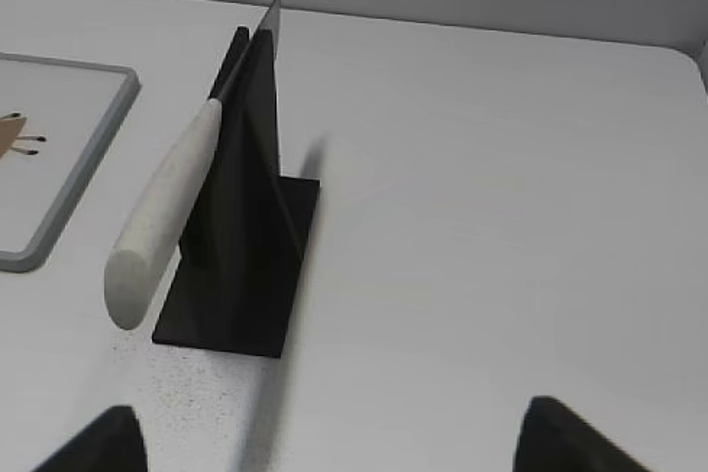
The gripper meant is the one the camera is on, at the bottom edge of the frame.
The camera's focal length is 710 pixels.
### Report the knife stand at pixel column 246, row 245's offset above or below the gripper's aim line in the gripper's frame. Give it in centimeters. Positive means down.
6.3

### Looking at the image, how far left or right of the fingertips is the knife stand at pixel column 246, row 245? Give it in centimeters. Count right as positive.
-4.7

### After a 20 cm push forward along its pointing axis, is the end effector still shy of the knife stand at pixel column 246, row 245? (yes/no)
yes

